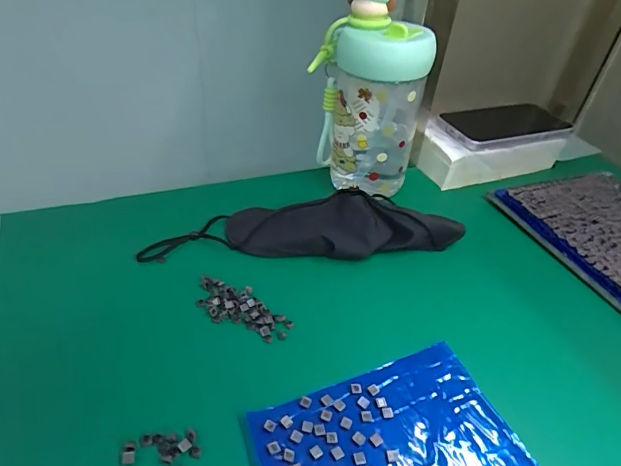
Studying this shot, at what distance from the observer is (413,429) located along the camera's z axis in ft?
0.853

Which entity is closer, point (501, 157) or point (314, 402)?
point (314, 402)

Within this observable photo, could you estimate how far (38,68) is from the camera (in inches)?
16.86

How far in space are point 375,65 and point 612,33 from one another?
13.42 inches

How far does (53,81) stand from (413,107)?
0.388m

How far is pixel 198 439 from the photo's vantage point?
0.247 m

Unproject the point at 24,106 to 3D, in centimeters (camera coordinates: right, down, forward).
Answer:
(-35.2, -15.6, 50.1)

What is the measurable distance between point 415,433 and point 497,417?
5.6 cm

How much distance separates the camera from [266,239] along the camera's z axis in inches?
14.63

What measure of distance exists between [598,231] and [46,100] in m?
0.623

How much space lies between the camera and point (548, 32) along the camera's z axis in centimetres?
50.5

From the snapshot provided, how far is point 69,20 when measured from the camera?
1.069ft

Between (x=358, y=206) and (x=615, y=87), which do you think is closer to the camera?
(x=358, y=206)

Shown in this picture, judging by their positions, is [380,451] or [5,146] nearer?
[380,451]

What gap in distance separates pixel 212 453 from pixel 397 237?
23.2cm

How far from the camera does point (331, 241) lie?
368 millimetres

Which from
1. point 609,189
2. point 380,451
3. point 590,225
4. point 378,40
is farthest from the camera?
point 609,189

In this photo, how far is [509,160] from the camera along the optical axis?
49.0 cm

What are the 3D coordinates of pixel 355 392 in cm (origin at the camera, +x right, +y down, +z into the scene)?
(2.9, 10.6, 27.7)

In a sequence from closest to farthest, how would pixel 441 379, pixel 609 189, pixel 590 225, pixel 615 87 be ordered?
pixel 441 379 < pixel 590 225 < pixel 609 189 < pixel 615 87

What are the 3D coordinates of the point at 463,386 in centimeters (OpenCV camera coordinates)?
(10.3, 10.3, 28.4)

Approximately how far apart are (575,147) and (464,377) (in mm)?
379

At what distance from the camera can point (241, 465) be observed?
9.32 inches
